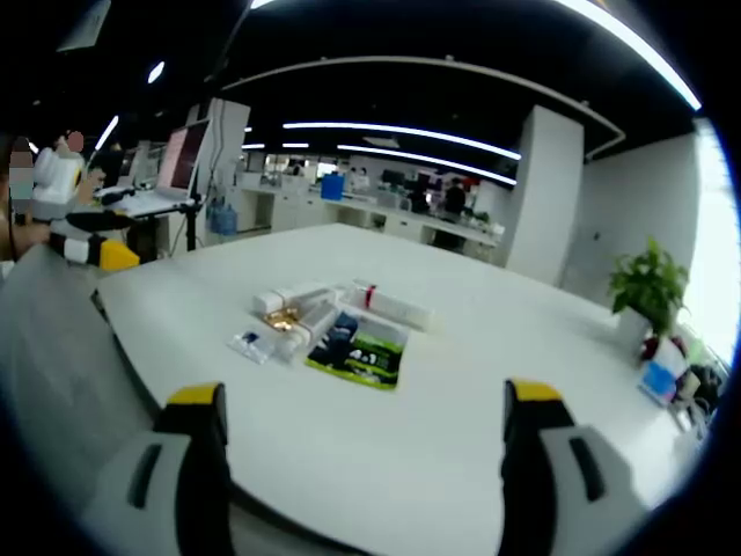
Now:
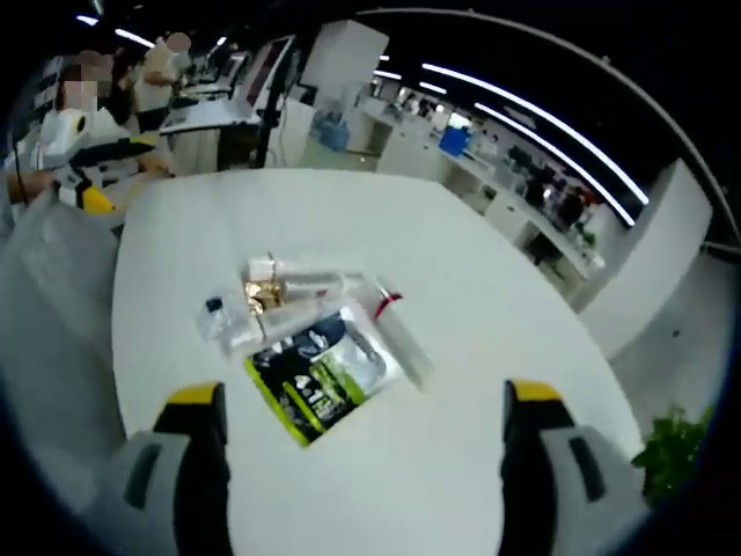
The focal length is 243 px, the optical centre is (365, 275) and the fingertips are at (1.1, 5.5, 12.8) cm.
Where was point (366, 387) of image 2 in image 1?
[396, 343]
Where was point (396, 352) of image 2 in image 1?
[395, 320]
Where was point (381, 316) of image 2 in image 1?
[371, 304]
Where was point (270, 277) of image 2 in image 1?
[280, 305]
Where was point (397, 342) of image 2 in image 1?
[390, 314]
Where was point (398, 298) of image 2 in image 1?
[375, 287]
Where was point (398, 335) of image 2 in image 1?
[389, 308]
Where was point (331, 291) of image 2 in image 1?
[329, 300]
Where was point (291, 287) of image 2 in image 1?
[303, 304]
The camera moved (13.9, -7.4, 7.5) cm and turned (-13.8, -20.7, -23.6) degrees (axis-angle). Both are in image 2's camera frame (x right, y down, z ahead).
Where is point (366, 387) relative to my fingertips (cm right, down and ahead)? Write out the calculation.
In image 1: (396, 343)
Lens distortion: small
Corrected for the turn = (396, 343) rotated by (13.8, 20.7, 23.6) degrees = (467, 313)
Parallax in x = 467 - 366 = 101 px
Pixels from centre = 467 - 365 = 102 px
Depth = (focal length * move right - pixels from centre * move ahead) / parallax = (243 * 13.9 - 102 * 7.5) / 101 = (3377.7 - 765) / 101 = 2612.7 / 101 = 25.9 cm
Right of the camera ≈ 0.1 cm
Down from the camera ≈ 12.9 cm
Offset = (right, down, depth) - fingertips = (0.1, 12.9, 25.9) - (1.1, 5.5, 12.8) = (-1.0, 7.4, 13.1) cm
Between the fingers? no
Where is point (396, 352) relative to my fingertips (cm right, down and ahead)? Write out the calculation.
In image 1: (395, 320)
Lens distortion: small
Corrected for the turn = (395, 320) rotated by (13.8, 20.7, 23.6) degrees = (478, 292)
Parallax in x = 478 - 396 = 82 px
Pixels from centre = 478 - 365 = 113 px
Depth = (focal length * move right - pixels from centre * move ahead) / parallax = (243 * 13.9 - 113 * 7.5) / 82 = (3377.7 - 847.5) / 82 = 2530.2 / 82 = 30.9 cm
Right of the camera ≈ 4.1 cm
Down from the camera ≈ 10.2 cm
Offset = (right, down, depth) - fingertips = (4.1, 10.2, 30.9) - (1.1, 5.5, 12.8) = (3.0, 4.7, 18.1) cm
Between the fingers? no
